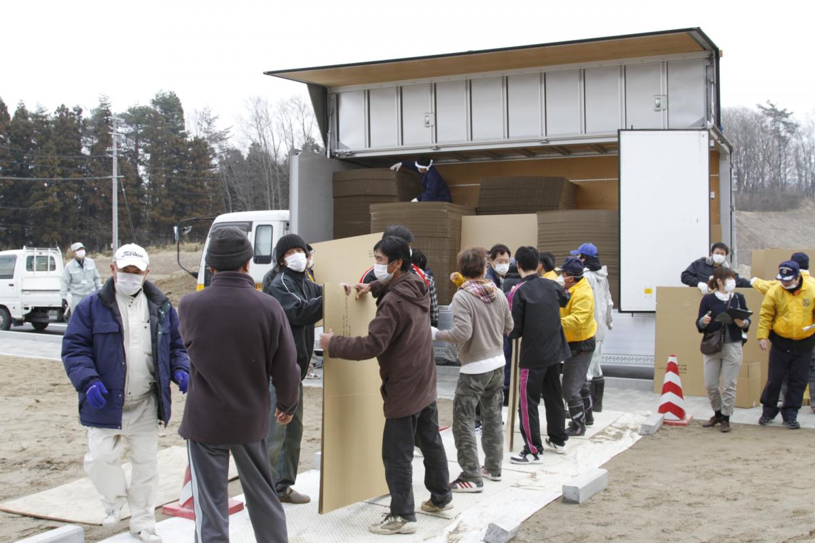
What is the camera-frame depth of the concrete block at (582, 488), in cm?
521.9
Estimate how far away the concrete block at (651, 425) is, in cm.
741.6
